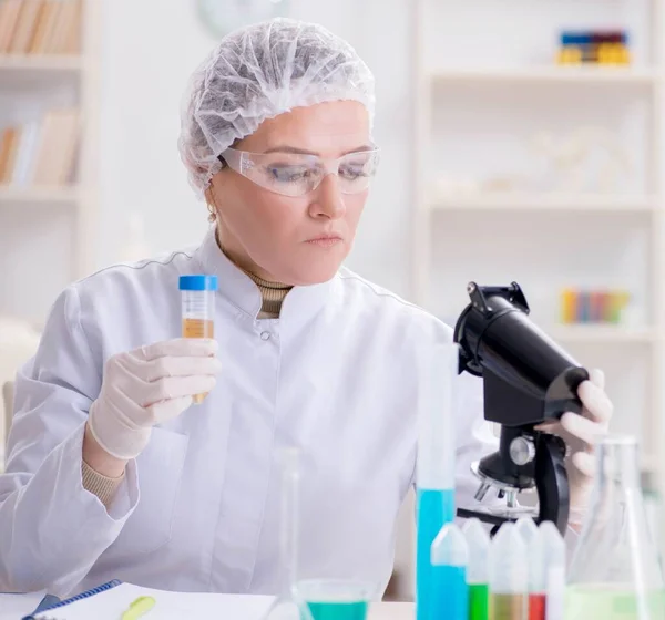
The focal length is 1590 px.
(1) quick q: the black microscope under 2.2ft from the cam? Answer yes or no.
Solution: No
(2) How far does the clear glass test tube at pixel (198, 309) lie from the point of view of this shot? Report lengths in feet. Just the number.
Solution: 4.5
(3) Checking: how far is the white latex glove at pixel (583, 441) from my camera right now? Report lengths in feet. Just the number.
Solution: 4.3
